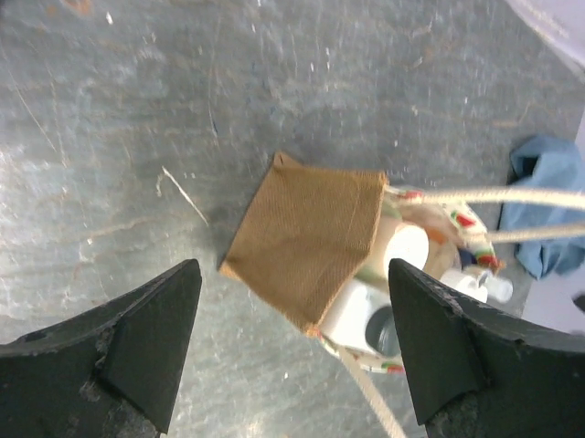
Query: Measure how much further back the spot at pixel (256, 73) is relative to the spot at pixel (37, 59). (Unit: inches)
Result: roughly 3.5 inches
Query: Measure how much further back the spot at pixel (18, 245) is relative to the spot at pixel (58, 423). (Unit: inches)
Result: roughly 8.2 inches
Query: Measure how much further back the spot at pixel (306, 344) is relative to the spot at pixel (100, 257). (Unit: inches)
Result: roughly 5.5 inches
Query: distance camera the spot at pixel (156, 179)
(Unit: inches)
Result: roughly 12.5 inches
